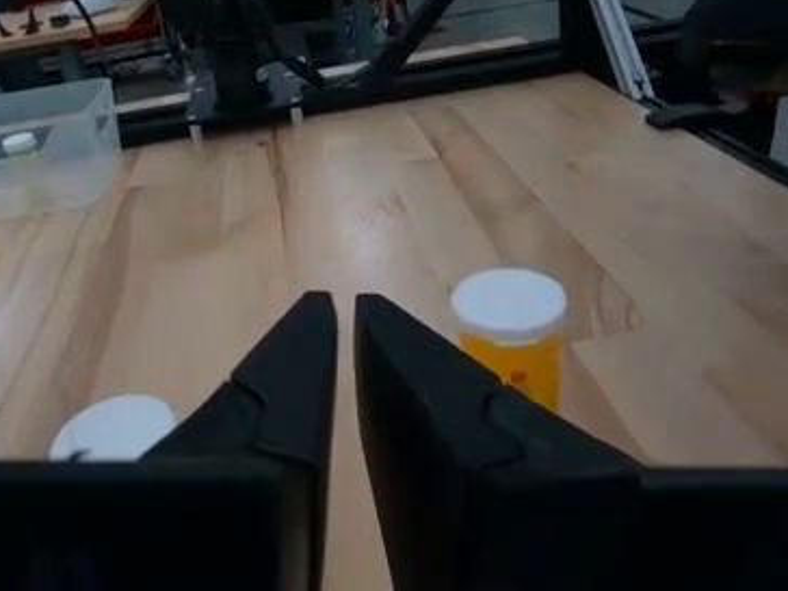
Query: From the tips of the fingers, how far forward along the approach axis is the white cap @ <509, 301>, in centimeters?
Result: 15.9cm
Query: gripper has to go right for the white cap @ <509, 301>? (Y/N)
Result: Y
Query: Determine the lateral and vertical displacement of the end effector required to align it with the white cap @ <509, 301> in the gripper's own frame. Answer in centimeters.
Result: right by 7.8cm, down by 7.7cm
